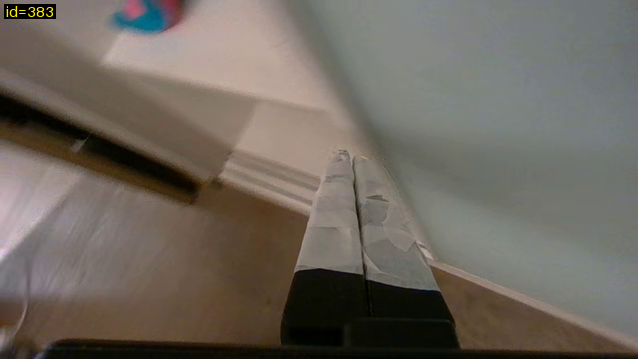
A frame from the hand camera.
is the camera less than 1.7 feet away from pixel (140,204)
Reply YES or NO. NO
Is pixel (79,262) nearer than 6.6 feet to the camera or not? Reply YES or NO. YES
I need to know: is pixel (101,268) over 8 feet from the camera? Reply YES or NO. NO
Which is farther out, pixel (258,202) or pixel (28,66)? pixel (258,202)
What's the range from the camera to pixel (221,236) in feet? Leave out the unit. 3.5
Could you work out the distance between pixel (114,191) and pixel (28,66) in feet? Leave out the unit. 2.8
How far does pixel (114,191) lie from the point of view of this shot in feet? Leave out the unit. 4.4
